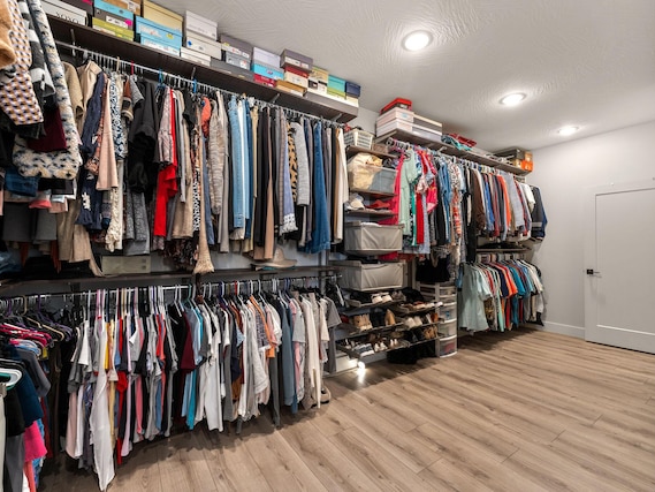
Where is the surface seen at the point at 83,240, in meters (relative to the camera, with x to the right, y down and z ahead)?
(-1.22, -0.03, 1.42)

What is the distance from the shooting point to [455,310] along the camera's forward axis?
3311 millimetres

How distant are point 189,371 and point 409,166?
2.44 m

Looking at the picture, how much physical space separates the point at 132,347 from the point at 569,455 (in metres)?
2.55

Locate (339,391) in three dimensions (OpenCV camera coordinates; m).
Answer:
(0.09, 1.21, 2.44)

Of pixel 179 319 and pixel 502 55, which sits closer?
pixel 179 319

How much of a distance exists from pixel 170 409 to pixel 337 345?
1368 mm

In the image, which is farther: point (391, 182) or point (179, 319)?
point (391, 182)

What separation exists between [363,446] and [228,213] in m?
1.64

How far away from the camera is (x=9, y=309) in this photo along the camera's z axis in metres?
1.39

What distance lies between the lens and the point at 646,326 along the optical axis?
3436 mm

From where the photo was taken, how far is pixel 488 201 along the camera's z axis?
337 cm

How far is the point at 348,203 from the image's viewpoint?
8.09 feet

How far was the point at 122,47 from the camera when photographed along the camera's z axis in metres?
1.63

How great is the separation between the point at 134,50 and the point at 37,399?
1788 mm

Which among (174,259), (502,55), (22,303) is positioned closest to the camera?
(22,303)

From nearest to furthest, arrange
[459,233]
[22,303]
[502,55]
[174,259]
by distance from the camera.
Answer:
1. [22,303]
2. [174,259]
3. [502,55]
4. [459,233]

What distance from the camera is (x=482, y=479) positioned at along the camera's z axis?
5.08 ft

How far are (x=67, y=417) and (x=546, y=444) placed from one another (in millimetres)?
2710

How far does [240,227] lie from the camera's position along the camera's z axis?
1793mm

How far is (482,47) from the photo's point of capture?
2166 mm

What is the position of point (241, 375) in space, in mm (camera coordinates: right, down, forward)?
(-546, 813, 1823)

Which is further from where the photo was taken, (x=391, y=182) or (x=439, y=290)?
(x=439, y=290)
